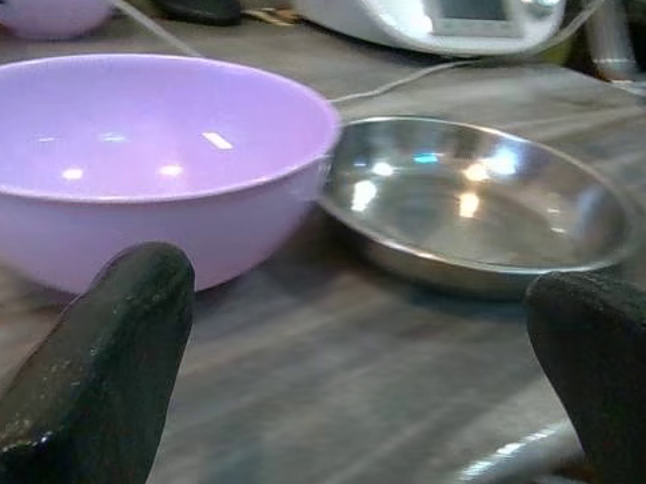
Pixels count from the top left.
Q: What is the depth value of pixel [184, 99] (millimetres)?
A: Measured from the camera, pixel [184, 99] is 249 millimetres away.
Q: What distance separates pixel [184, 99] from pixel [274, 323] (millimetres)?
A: The direct distance between pixel [184, 99] and pixel [274, 323] works out to 116 millimetres.
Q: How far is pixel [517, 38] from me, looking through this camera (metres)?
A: Seen from the camera, pixel [517, 38] lies at a depth of 0.589 metres.
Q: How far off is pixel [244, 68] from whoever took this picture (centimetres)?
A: Relative to the camera, pixel [244, 68] sits at a depth of 24.7 centimetres.
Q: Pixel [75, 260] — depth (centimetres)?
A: The z-distance from the camera to pixel [75, 260] is 15.8 centimetres.
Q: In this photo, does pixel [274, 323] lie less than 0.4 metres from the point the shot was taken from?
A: Yes
